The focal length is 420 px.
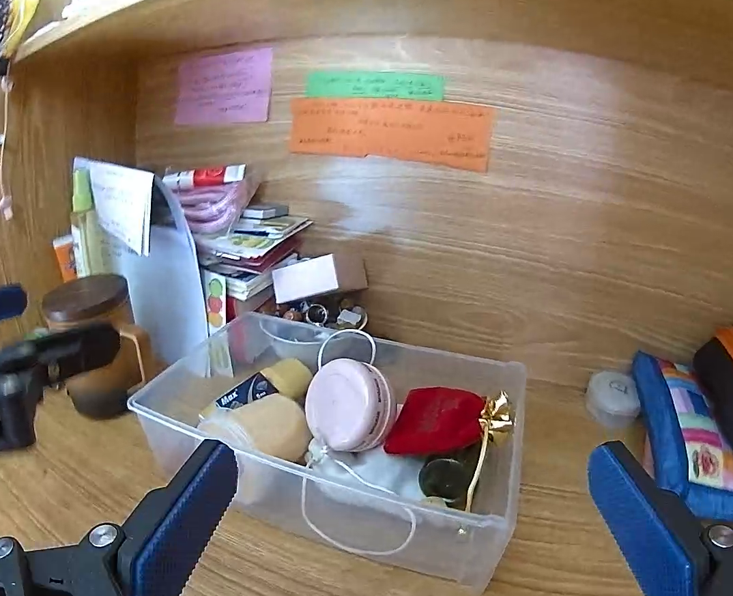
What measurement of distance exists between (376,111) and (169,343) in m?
0.322

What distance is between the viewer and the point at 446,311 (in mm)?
440

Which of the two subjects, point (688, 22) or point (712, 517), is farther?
point (712, 517)

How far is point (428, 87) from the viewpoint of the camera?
0.365 m

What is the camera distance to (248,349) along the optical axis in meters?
0.398

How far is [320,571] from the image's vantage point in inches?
8.81

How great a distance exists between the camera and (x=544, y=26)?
25.8cm

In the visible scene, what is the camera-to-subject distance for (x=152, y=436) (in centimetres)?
26.1

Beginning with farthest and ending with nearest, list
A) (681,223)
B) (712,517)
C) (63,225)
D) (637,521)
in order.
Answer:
1. (63,225)
2. (681,223)
3. (712,517)
4. (637,521)

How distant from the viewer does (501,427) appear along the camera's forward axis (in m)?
0.264

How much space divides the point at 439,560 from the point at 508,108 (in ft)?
1.205

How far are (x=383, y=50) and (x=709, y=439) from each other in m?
0.450

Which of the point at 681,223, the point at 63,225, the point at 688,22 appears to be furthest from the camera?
the point at 63,225

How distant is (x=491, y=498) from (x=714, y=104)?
0.400 m

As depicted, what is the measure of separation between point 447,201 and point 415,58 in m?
0.147

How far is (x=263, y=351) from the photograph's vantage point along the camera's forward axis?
1.342ft

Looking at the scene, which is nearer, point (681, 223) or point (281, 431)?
point (281, 431)

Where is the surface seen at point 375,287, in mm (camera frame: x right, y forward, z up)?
(9, 459, 12)

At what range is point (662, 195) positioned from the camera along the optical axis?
31.7 cm

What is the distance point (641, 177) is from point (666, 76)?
10.6 cm

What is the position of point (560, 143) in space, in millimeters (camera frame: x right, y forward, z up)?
(175, 341, 146)

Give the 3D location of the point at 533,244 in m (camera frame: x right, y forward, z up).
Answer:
(0.160, 0.385, 0.054)

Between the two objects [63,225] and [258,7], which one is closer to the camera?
[258,7]
